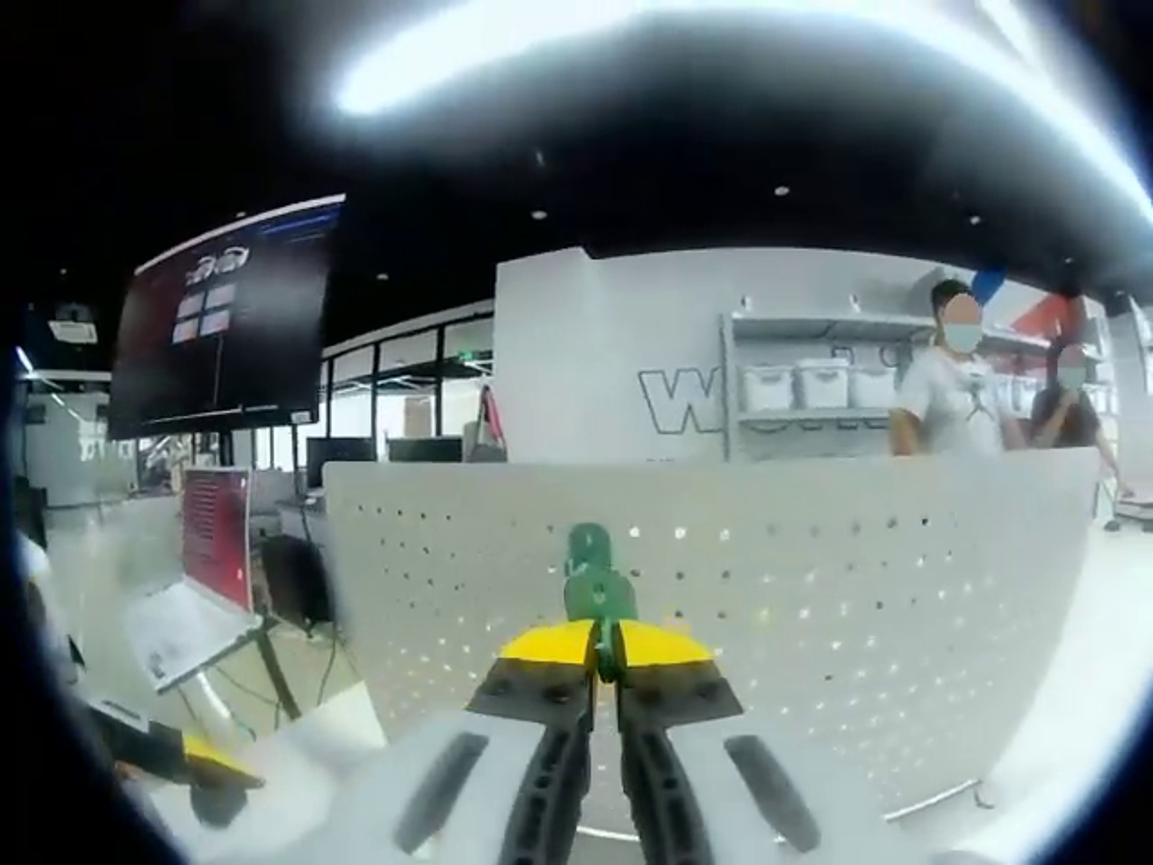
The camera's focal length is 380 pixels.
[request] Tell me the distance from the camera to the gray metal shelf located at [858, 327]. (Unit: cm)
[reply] roughly 192.7 centimeters
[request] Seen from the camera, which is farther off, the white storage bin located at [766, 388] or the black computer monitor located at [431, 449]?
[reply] the black computer monitor
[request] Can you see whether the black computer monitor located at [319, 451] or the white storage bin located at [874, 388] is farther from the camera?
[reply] the black computer monitor
